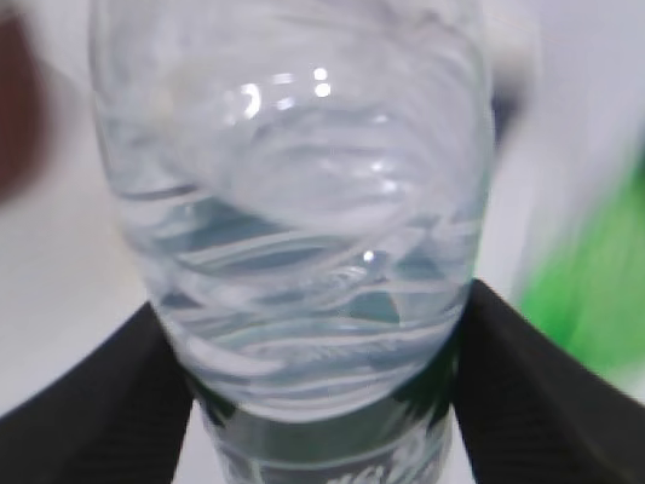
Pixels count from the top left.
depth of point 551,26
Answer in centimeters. ~33 cm.
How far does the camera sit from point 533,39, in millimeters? ~334 mm.
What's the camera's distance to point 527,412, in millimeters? ~82 mm.
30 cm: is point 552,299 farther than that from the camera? No.
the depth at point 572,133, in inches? ~12 in.
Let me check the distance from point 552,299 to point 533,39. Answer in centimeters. ~17 cm.
